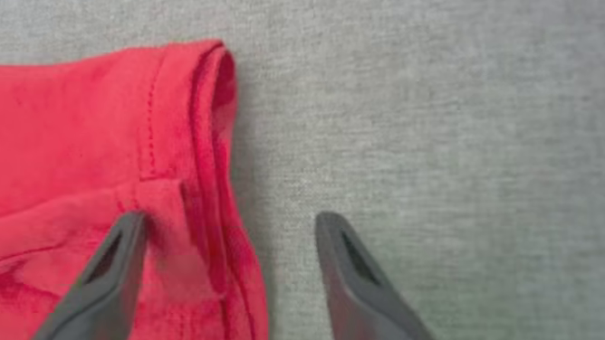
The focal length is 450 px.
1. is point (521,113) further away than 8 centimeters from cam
yes
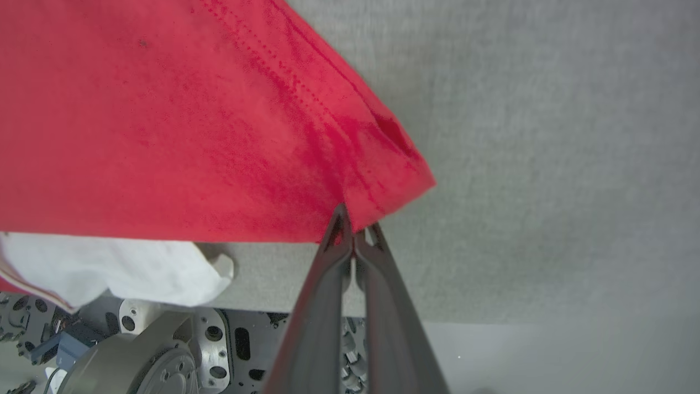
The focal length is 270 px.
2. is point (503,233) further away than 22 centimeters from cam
no
